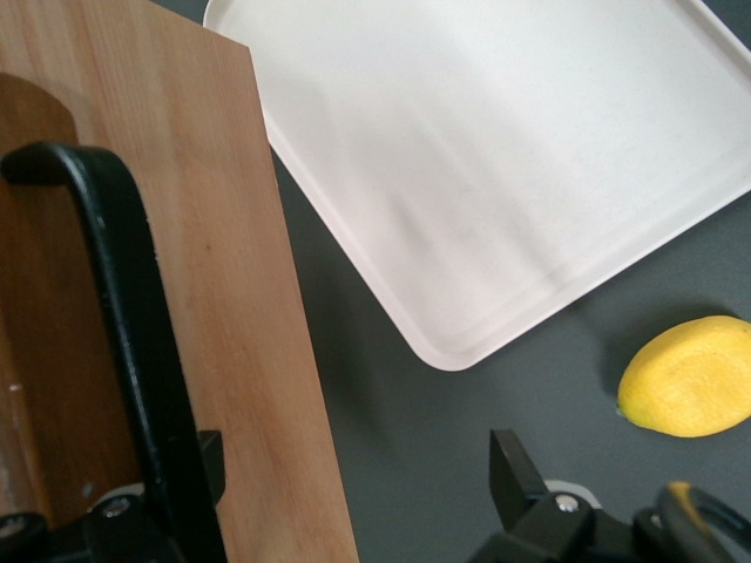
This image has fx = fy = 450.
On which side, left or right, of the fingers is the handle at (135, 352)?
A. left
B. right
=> A
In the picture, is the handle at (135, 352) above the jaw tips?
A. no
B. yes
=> B
